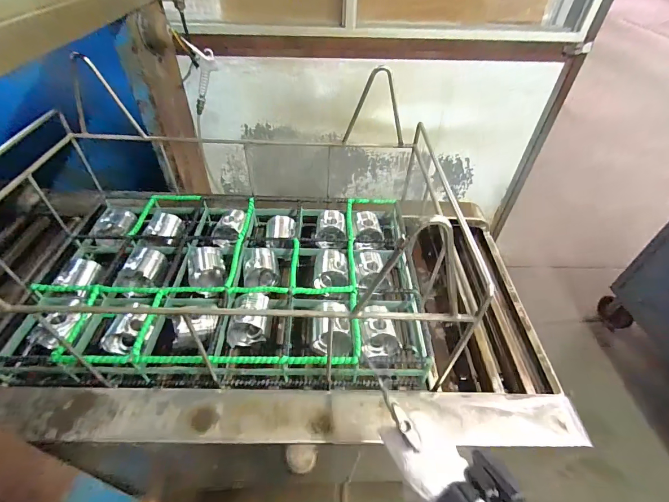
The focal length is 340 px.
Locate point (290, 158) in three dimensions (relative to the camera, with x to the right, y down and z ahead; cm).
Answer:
(-18.9, -39.3, 144.6)

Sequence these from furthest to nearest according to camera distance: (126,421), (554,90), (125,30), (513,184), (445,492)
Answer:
1. (513,184)
2. (554,90)
3. (125,30)
4. (126,421)
5. (445,492)

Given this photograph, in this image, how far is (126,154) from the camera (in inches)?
36.29

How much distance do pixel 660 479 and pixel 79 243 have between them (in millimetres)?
1878

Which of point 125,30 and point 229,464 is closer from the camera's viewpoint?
point 125,30

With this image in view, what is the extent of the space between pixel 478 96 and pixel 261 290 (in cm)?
118.1

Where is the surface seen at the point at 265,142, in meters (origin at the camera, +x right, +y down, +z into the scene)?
(-0.280, -0.444, 1.389)

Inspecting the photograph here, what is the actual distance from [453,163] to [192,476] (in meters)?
1.51

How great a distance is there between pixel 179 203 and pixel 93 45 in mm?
378

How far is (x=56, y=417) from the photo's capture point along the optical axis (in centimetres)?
56.6

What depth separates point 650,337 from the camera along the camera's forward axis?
1437mm

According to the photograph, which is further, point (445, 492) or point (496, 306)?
point (496, 306)

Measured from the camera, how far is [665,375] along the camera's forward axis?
56.50 inches

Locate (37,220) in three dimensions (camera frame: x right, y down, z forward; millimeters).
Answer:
(-843, -86, 964)

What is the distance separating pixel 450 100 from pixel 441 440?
1.31m

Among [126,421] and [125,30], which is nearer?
[126,421]

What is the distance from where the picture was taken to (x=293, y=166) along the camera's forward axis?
1.46m

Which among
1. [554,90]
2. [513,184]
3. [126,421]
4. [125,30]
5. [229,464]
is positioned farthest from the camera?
[513,184]

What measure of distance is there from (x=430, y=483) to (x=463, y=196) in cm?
139.7

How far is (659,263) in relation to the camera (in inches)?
52.67

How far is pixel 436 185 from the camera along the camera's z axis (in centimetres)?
152.3

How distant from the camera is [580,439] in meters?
0.59

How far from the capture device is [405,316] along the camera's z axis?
18.33 inches
